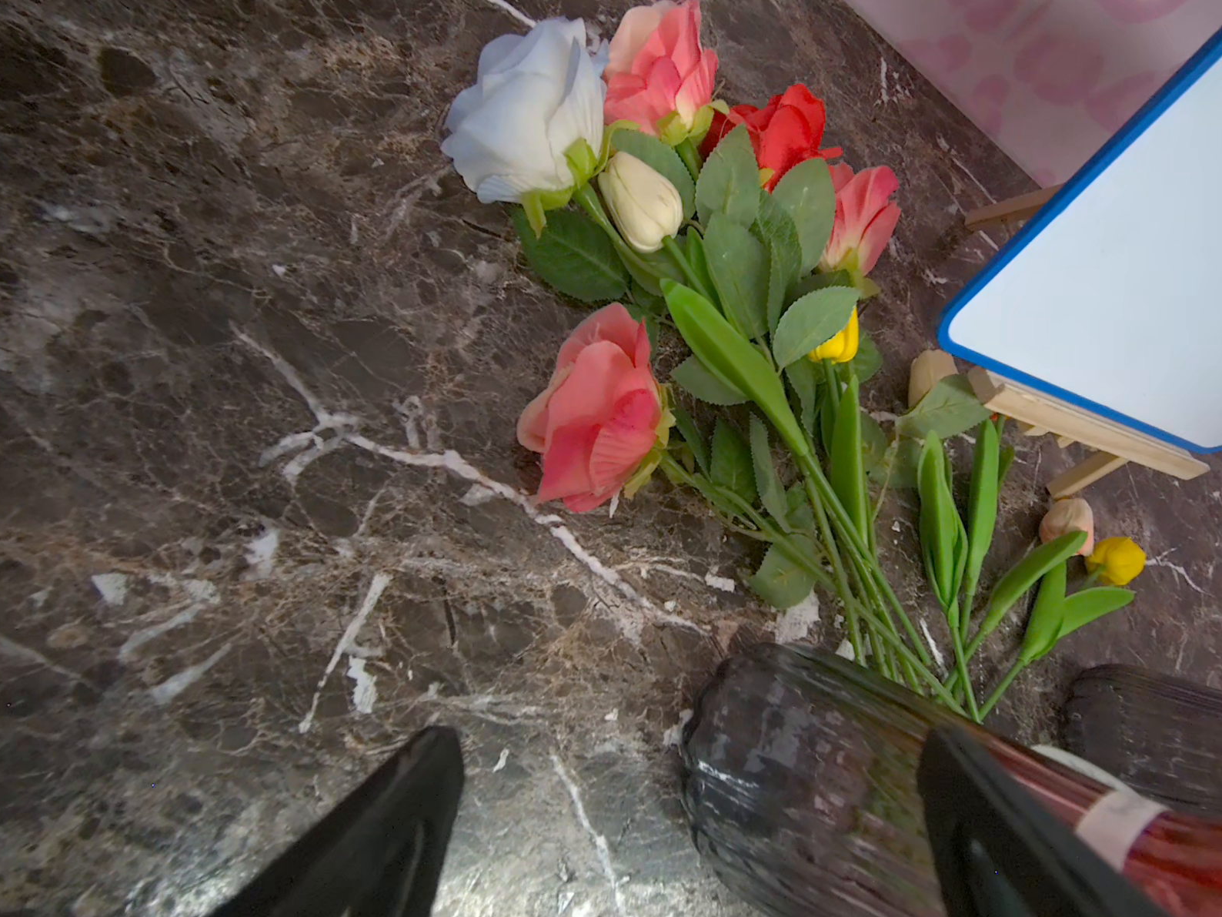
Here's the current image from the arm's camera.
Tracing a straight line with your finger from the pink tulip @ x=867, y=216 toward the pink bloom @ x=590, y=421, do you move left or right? left
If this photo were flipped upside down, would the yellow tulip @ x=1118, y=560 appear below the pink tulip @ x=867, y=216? no
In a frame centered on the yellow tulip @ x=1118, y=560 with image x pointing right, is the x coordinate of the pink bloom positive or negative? negative
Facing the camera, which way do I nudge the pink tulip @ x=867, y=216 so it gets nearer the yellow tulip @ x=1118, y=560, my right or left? left
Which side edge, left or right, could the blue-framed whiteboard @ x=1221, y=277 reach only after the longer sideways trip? left
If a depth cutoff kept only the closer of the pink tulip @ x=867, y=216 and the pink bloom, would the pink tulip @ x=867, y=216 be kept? no
